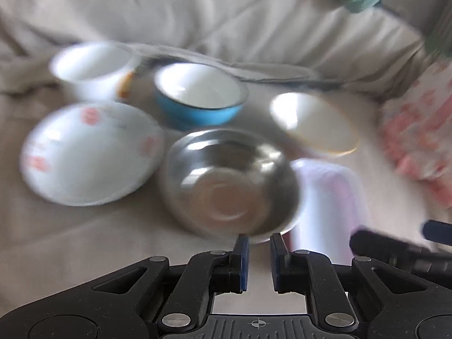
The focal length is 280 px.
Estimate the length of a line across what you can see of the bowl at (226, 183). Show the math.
Physical size: about 16.8 cm
Edge pixels: (162, 168), (299, 203)
Apparent size = sqrt((299 - 162)^2 + (203 - 168)^2) = 141 px
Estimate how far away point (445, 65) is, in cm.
63.6
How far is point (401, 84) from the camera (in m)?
0.772
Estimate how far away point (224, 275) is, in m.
0.092
